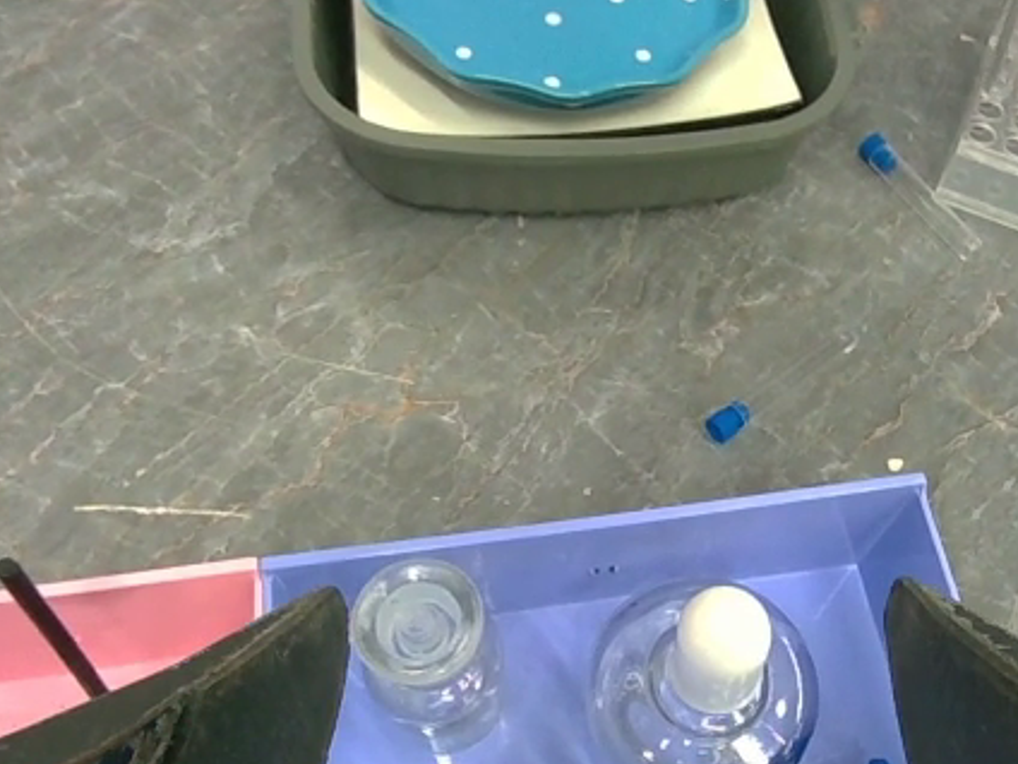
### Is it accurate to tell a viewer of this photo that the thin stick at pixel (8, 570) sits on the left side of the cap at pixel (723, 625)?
yes

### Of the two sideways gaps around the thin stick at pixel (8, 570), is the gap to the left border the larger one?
no

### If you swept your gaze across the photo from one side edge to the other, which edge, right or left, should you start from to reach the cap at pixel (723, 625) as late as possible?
left

